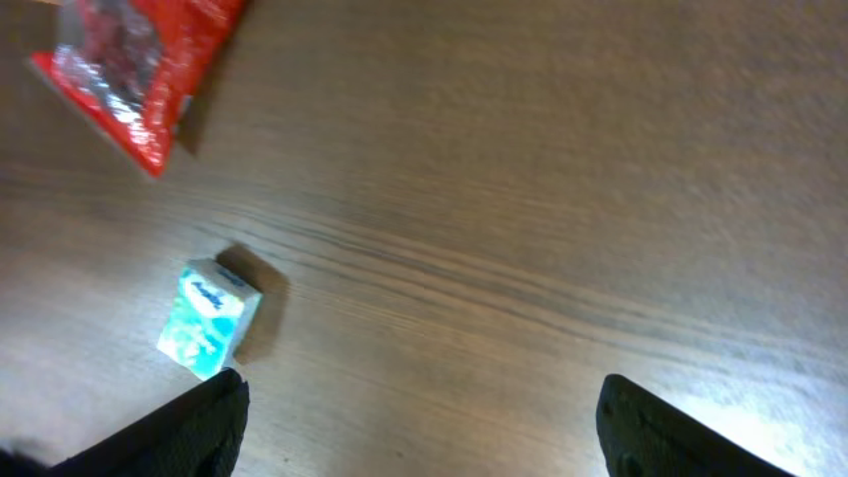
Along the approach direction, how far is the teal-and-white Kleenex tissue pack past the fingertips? around 17.1 cm
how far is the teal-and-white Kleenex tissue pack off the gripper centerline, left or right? 13.8 cm left
